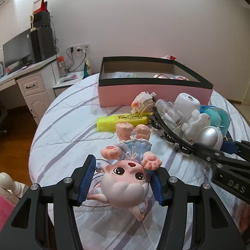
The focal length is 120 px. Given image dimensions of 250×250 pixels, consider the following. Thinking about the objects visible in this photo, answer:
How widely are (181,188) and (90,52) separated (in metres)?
1.441

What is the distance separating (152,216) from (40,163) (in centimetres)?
15.4

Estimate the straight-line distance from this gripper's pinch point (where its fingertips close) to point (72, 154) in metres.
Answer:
0.063

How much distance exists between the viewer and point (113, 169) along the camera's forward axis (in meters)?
0.087

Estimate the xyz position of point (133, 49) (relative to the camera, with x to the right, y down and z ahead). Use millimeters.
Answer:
(114, -872, 1180)

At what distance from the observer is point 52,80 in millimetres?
946

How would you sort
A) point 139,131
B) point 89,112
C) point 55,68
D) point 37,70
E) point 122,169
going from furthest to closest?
point 55,68 → point 37,70 → point 89,112 → point 139,131 → point 122,169

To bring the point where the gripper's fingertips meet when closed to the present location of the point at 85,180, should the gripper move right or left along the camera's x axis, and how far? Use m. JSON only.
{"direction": "left", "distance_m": 0.022}

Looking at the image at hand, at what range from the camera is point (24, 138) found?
1022 millimetres

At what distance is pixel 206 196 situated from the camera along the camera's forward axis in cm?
5.3

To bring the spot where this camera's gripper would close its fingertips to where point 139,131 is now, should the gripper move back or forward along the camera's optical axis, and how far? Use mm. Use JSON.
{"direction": "back", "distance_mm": 21}

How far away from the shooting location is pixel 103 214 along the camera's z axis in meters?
0.091

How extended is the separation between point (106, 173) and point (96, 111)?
5.85 inches

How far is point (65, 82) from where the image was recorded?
1024 mm

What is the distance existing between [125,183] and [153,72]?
0.411 metres

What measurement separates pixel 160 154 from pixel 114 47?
1356 mm

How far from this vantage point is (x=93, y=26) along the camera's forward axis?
0.925 meters

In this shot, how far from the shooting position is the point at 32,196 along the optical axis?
0.153 ft

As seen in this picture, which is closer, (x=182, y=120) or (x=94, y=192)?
(x=94, y=192)

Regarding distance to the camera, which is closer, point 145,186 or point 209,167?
point 145,186

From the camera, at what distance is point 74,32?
0.925m

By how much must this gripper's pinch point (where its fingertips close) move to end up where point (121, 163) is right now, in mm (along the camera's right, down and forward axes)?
(4, -6, -41)

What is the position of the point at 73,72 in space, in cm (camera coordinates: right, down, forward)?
(-59.2, -60.9, 118.6)

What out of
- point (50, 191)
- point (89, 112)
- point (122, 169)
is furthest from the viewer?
point (89, 112)

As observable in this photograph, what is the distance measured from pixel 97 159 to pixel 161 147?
0.087 m

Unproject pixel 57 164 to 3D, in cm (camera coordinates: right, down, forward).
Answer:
(-8.7, 5.1, 12.9)

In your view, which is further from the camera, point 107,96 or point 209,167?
point 107,96
